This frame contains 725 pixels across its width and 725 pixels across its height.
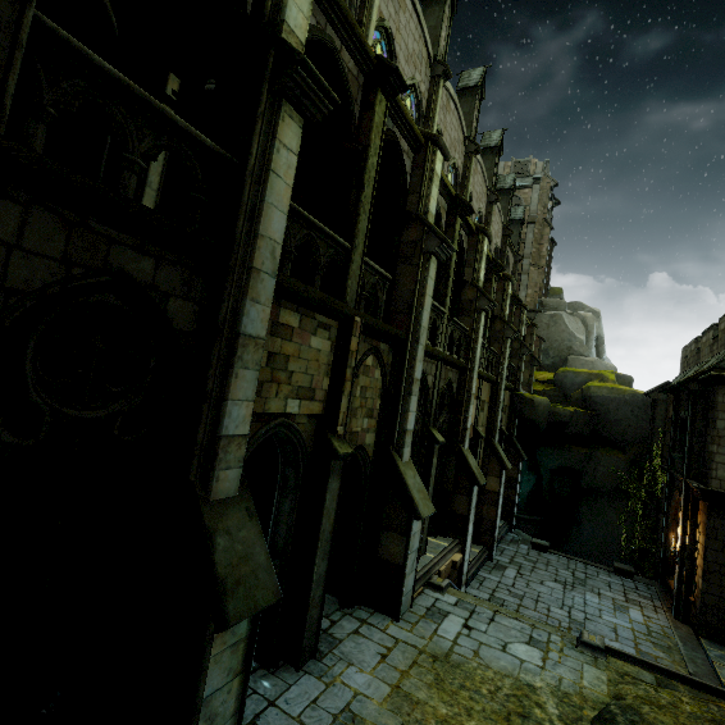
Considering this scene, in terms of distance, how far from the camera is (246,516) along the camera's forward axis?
216 inches

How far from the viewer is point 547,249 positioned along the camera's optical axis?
41.6 meters

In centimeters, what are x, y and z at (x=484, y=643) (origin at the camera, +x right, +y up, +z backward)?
(273, -627, -938)

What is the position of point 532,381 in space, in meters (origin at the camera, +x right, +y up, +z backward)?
(12.98, -1.34, -31.51)

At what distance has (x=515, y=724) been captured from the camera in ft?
23.4

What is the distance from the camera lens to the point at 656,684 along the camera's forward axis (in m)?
8.85

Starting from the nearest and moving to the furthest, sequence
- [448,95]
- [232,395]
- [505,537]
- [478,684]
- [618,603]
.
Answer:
1. [232,395]
2. [478,684]
3. [618,603]
4. [448,95]
5. [505,537]

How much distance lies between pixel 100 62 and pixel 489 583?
1993 cm

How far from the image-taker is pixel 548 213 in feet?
142

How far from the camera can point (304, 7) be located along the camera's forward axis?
600 centimetres

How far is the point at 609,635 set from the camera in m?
14.7

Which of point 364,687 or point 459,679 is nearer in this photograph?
point 364,687

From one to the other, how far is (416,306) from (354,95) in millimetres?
4912

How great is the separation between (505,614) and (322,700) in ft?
19.3

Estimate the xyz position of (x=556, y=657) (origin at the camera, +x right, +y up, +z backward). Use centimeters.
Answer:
(428, -649, -926)

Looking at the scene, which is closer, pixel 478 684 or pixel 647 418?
pixel 478 684

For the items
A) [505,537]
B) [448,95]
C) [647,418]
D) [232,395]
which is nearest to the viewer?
[232,395]

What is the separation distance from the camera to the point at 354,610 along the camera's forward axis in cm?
989

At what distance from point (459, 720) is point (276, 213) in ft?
28.3

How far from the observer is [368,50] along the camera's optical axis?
26.8 ft

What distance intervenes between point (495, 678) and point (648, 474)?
21201 millimetres

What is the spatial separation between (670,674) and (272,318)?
11377 millimetres

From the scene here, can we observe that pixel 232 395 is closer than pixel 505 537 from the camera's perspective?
Yes
